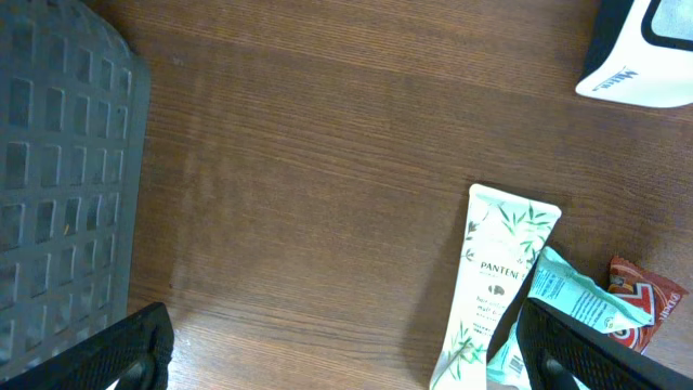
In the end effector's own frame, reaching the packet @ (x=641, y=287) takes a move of 24.6 cm to the right, 12.5 cm down and 15.8 cm forward.
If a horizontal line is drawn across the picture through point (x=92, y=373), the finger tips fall above it.
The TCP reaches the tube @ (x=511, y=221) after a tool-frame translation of 13.8 cm to the right, 7.7 cm down and 18.5 cm forward.
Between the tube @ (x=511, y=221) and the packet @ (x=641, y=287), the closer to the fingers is the tube.
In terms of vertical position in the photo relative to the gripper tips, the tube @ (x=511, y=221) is further up.
